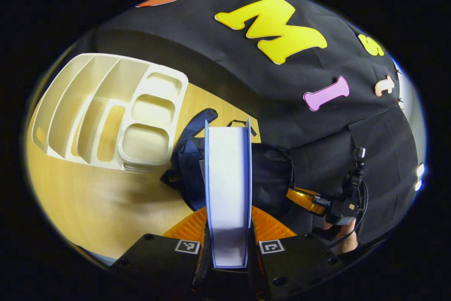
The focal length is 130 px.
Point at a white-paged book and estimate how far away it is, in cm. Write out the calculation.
Position in the image: (227, 140)
Edge pixels: (205, 193), (251, 193)
Span in pixels = 251 - 205 = 46 px
Physical span ≈ 3.8 cm
Depth = focal length × physical span / span in pixels = 130 × 3.8 / 46 = 10.7 cm
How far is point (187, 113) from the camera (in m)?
0.460
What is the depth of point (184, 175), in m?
0.343
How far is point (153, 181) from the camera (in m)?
0.312
